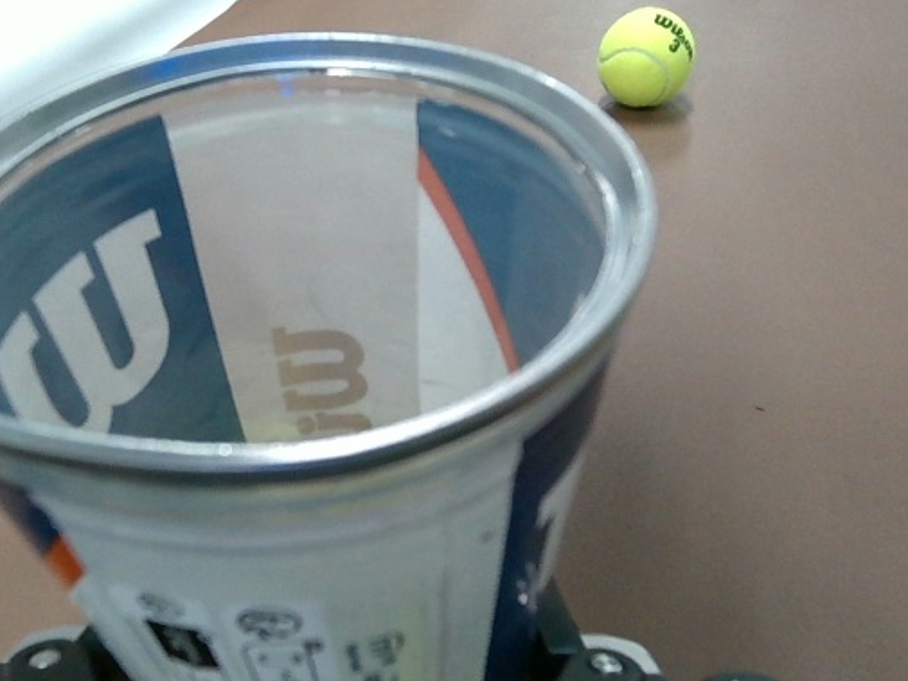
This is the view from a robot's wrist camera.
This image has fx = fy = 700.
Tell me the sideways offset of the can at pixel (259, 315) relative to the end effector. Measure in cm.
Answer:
Left by 2.0 cm.
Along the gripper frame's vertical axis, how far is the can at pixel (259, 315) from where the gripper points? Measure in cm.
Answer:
Up by 7.0 cm.
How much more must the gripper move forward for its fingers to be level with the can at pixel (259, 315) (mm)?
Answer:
About 6 mm.
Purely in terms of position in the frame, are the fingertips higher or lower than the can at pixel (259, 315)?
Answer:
Lower.
